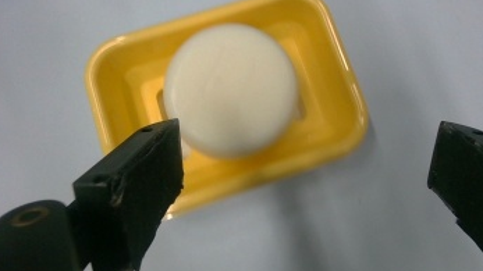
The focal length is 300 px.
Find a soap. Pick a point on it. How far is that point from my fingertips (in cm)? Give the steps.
Where the fingertips would meet: pixel (299, 139), depth ≈ 11.2 cm
Soap: pixel (231, 84), depth ≈ 13.9 cm
Forward = object depth - fingertip depth = 13.9 - 11.2 = 2.7 cm
Right of the fingertips ≈ -2.9 cm
Down from the fingertips ≈ -2.4 cm
Total distance = sqrt(forward^2 + right^2 + down^2) = sqrt(2.7^2 + (-2.9)^2 + (-2.4)^2) = 4.6 cm
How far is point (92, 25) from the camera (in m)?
0.19
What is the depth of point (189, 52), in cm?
14.0
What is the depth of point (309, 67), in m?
0.18
